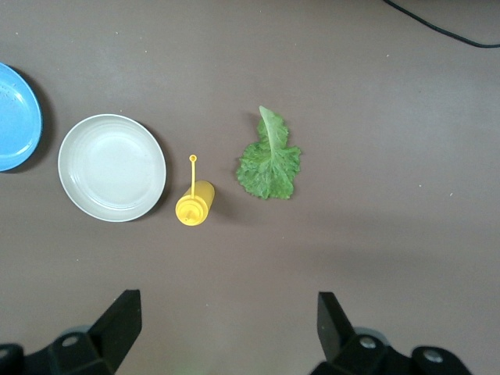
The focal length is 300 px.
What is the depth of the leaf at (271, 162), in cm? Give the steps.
Actual span: about 13.8 cm
Edge pixels: (258, 196), (285, 126)
Apparent span = sqrt((285 - 258)^2 + (196 - 126)^2) = 75 px
Depth = focal length * actual span / apparent span = 300 * 13.8 / 75 = 55.2 cm
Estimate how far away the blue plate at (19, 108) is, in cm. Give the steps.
Actual span: about 15.2 cm
Edge pixels: (21, 77), (21, 163)
Apparent span = 163 - 77 = 86 px
Depth = focal length * actual span / apparent span = 300 * 15.2 / 86 = 53.0 cm
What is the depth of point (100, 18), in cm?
52.7
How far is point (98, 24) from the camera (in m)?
0.53
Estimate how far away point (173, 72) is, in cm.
54.3
